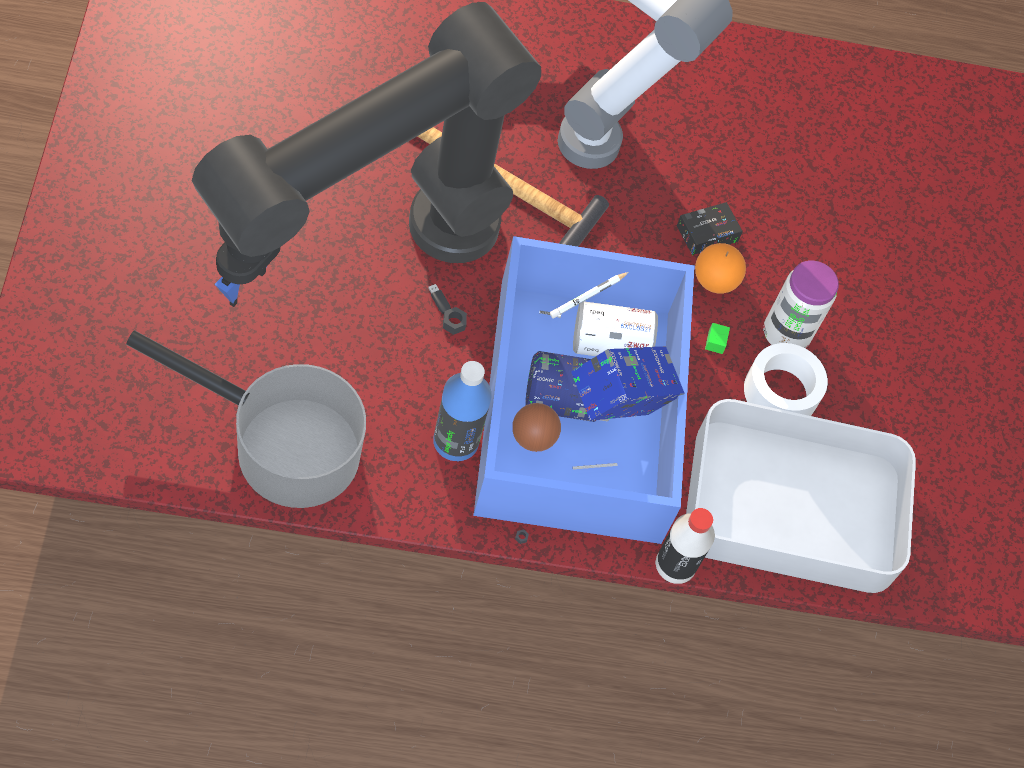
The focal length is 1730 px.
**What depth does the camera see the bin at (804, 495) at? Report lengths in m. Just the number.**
2.42

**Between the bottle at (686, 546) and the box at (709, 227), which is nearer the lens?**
bottle

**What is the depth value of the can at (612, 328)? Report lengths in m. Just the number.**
2.39

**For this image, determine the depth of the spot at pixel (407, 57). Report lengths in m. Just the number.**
2.71

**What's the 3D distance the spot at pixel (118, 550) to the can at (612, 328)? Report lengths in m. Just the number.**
1.00

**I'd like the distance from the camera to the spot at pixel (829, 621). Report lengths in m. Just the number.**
3.00

